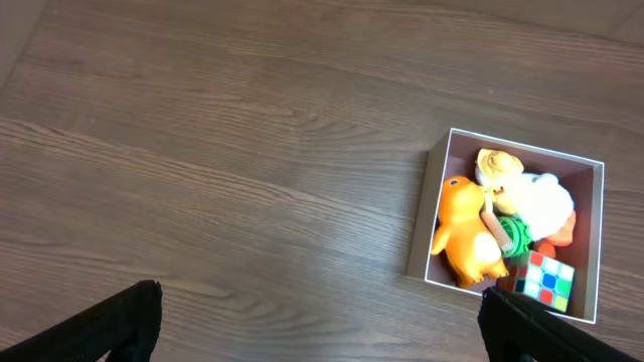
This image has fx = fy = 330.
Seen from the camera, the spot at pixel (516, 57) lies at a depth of 53.5 centimetres.
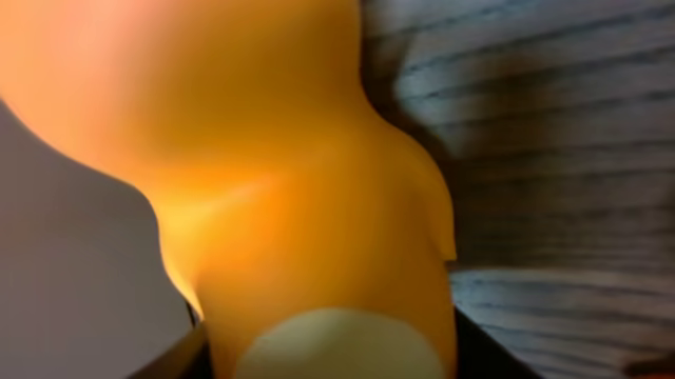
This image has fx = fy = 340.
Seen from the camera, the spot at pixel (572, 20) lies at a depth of 8.0 centimetres.
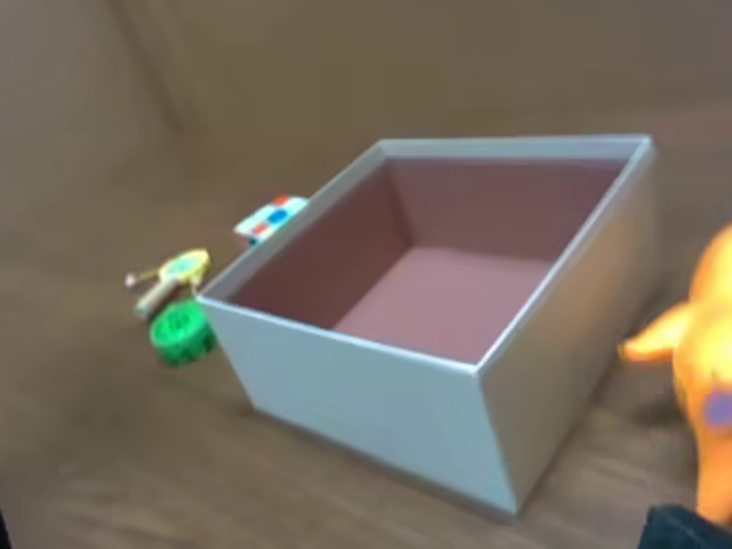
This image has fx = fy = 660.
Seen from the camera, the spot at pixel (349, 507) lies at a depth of 33.7 centimetres.
